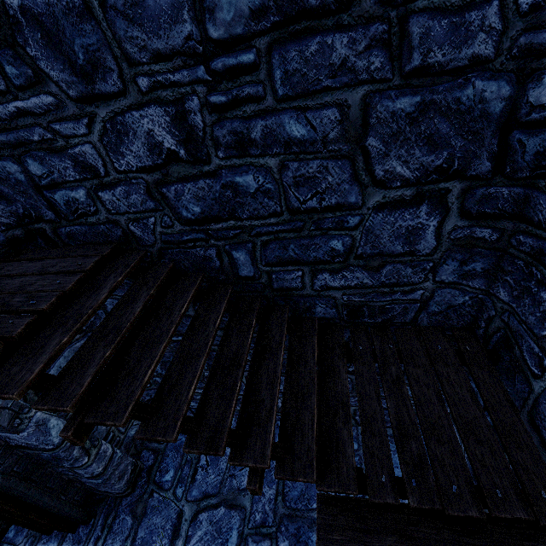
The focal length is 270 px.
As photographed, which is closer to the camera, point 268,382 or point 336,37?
point 336,37

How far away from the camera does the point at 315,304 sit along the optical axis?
367 cm

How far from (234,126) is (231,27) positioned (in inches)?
26.2

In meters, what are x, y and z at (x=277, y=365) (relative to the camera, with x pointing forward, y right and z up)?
(2.84, 0.05, -0.96)

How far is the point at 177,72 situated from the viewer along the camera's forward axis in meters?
2.27

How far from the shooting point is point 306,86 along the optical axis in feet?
7.23

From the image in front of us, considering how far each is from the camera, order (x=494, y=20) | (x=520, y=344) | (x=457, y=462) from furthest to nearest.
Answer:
1. (x=520, y=344)
2. (x=457, y=462)
3. (x=494, y=20)

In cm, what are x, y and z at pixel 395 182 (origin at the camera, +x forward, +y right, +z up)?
(257, 115, 85)

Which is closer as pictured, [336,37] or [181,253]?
[336,37]

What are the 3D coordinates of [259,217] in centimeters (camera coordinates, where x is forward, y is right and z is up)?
(298, -14, 61)

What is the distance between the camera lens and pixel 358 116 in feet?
7.49

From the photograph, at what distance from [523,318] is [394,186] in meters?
1.81

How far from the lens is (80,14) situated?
2.11 meters

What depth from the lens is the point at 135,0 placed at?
6.63ft

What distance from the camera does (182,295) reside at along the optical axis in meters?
3.09

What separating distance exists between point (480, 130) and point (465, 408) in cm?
251

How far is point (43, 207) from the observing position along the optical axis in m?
3.29

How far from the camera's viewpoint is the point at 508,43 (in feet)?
6.23

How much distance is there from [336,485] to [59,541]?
5.94 m

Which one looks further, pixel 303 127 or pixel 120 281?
pixel 120 281

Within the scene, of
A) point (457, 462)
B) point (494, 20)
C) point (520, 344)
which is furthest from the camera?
point (520, 344)

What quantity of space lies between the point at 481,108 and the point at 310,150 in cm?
135

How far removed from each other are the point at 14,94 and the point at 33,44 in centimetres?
54
